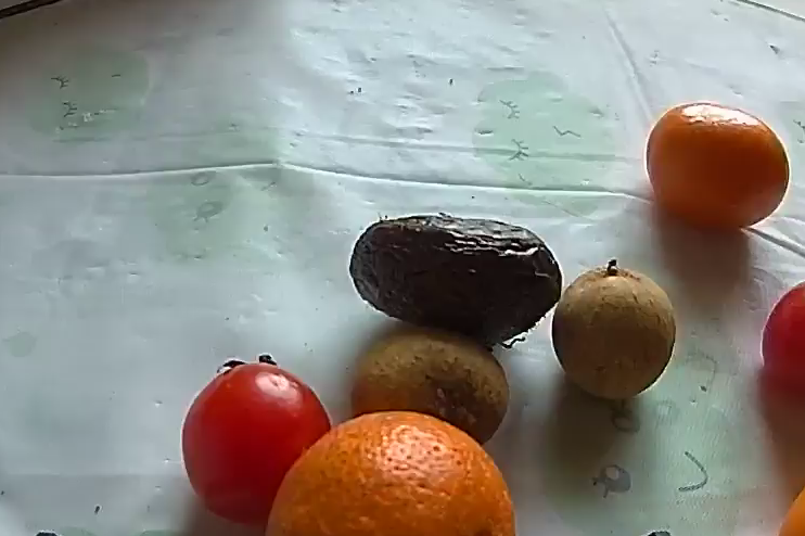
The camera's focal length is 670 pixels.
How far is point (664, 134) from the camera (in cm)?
15.8
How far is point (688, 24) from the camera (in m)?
0.25
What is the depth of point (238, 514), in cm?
11.0
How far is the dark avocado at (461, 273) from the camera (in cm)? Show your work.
Real span ≈ 4.0 cm
Edges: (356, 242), (556, 301)
Apparent span = √((556 - 356)² + (301 - 242)²) = 209 px
Depth = focal length × real span / apparent span = 670 × 4.0 / 209 = 12.8 cm
